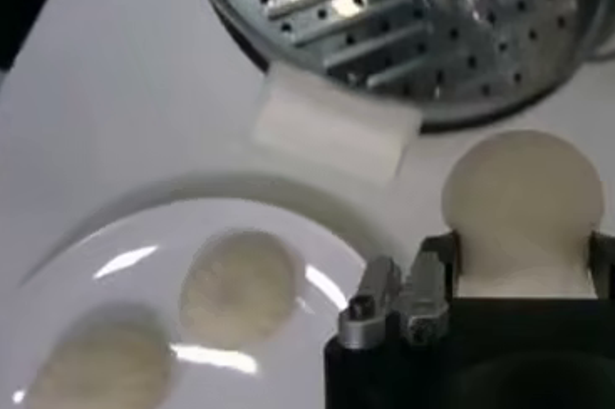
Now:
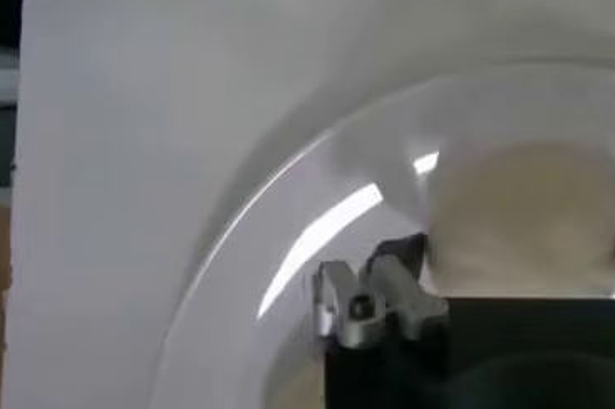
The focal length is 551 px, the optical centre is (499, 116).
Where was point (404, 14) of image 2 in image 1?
[228, 154]
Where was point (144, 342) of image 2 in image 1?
out of view
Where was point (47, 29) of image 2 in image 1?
[24, 88]
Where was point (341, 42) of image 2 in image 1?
[187, 157]
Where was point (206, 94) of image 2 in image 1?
[99, 157]
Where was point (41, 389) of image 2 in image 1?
out of view
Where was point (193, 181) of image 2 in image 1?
[68, 201]
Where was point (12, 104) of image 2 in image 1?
out of view
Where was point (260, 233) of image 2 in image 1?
[93, 244]
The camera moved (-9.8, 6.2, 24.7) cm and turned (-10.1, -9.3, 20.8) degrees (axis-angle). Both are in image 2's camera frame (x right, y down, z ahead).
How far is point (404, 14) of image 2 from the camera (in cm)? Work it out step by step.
Same point in image 1: (228, 154)
Lens distortion: small
With the camera's turn undone = (228, 154) rotated by (10.1, 9.3, -20.8) degrees = (344, 131)
Disparity in y = 131 - 14 = 117 px
Pixels from centre = 131 - 116 = 15 px
Depth = (focal length × move down - pixels from centre × move ahead) / disparity = (551 × 6.2 - 15 × 24.7) / 117 = (3416.2 - 370.5) / 117 = 3045.7 / 117 = 26.0 cm
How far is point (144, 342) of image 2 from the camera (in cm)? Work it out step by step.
Same point in image 1: out of view, so can't triangulate
Depth by eye ≈ 24.2 cm
